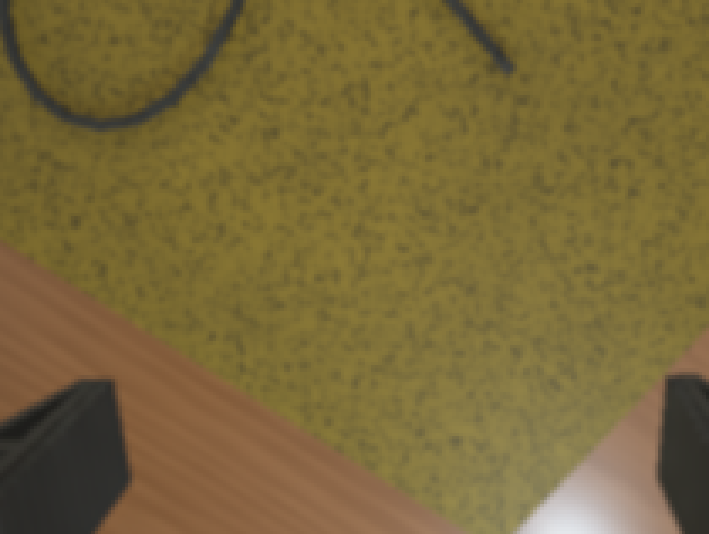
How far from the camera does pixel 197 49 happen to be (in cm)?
24.4

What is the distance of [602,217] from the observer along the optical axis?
24.4 cm

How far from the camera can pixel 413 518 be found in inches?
11.73

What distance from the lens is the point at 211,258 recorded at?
0.269 meters

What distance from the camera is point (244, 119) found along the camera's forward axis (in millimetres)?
250

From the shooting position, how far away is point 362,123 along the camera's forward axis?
245 millimetres
